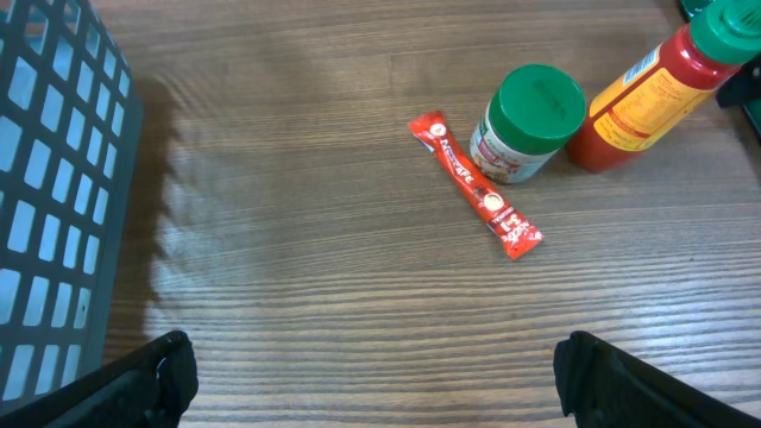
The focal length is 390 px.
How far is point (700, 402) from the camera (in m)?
0.060
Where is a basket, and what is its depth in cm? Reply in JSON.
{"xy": [69, 100], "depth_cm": 24.1}
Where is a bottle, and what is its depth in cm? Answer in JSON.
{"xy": [672, 81], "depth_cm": 25.2}
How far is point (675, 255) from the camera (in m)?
0.336
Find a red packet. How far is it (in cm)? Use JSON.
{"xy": [519, 235], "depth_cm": 32.4}
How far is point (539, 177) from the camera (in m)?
0.355
